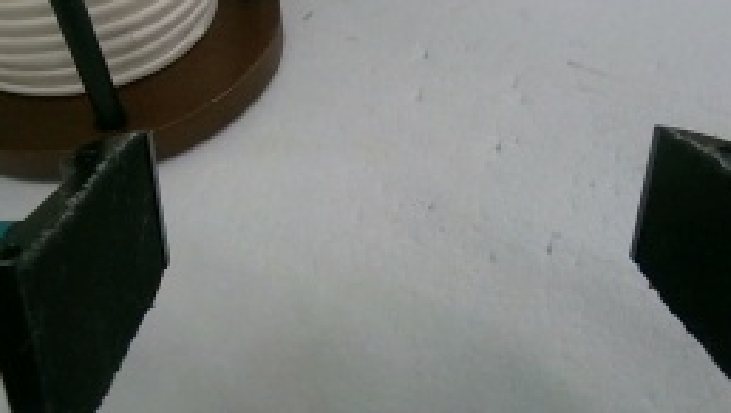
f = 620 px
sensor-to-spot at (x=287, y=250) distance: 5.7 inches
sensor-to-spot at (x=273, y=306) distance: 5.3 inches
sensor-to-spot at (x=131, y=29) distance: 6.1 inches
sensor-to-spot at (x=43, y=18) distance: 5.6 inches
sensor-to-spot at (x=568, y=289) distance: 5.4 inches
